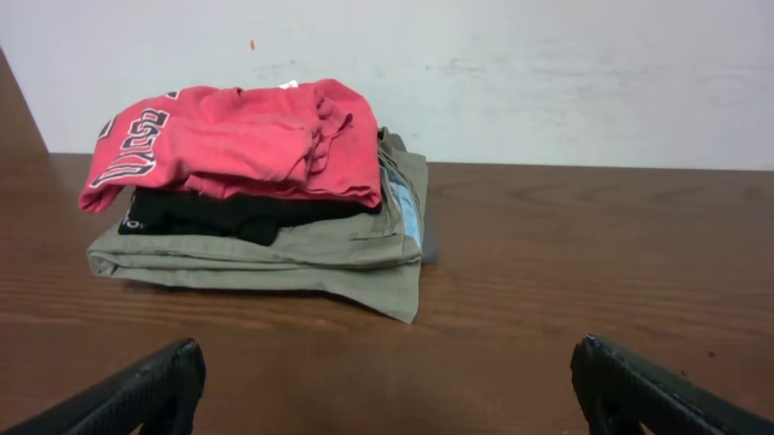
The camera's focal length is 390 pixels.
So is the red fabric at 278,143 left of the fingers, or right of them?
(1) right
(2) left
2
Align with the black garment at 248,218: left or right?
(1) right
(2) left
2
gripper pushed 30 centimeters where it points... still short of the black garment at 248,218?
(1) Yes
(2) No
2
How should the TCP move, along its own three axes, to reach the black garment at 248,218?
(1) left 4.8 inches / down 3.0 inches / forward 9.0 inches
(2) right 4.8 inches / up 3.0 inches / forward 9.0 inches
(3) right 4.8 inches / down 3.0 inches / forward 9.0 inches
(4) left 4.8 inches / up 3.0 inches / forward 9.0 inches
1
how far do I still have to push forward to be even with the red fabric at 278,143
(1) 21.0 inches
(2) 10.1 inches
2
